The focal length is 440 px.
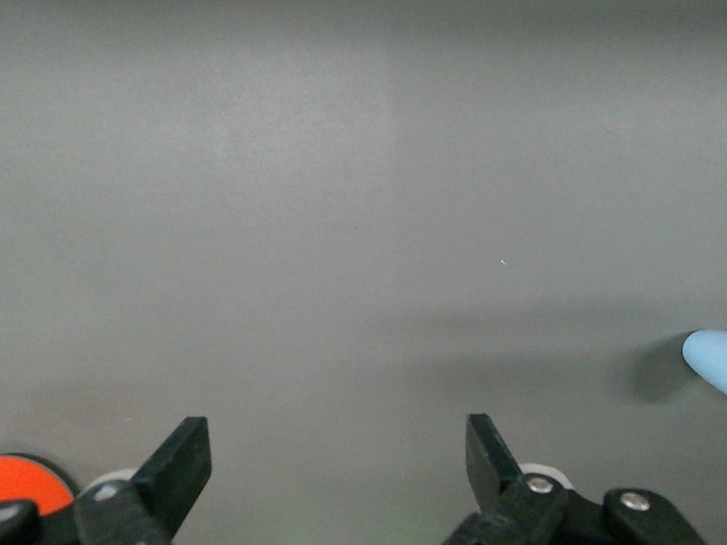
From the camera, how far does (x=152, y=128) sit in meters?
0.535

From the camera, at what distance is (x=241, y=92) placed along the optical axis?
20.78 inches

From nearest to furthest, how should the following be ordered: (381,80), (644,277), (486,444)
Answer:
(486,444) < (381,80) < (644,277)

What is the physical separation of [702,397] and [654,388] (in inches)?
2.60

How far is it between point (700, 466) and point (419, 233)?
505 mm

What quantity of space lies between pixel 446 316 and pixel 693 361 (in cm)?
31.6

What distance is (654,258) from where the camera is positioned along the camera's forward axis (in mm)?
557

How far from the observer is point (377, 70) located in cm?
52.2

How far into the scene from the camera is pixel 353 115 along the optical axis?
531mm

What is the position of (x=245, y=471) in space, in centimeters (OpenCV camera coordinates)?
(-16.9, 27.1, 61.0)

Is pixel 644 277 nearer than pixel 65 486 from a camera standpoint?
Yes

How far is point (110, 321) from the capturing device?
57.6 centimetres

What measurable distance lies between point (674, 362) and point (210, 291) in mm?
617

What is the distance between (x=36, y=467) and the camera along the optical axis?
59.2 cm

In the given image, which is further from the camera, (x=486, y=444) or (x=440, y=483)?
(x=440, y=483)

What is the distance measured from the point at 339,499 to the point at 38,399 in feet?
1.427

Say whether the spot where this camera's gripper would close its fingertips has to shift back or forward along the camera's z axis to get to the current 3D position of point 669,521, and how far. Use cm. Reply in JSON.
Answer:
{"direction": "back", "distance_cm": 7.3}

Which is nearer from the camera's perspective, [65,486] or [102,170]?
[102,170]

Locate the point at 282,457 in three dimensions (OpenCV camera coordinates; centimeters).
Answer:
(-11.7, 24.8, 60.6)

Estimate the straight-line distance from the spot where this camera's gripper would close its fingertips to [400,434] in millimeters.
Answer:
463

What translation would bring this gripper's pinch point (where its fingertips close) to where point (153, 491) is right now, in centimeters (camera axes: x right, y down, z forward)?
(-4.6, -0.6, -5.0)

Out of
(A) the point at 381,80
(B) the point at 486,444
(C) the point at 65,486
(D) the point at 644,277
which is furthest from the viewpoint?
(C) the point at 65,486

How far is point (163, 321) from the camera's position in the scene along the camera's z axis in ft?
1.888

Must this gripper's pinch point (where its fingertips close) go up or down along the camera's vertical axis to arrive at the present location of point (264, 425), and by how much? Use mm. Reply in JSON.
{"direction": "down", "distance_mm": 139}

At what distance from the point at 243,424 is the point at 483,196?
43.6 cm

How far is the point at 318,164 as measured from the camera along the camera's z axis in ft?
1.775

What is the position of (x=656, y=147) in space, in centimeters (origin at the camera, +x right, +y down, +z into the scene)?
(35.4, -16.0, 53.4)
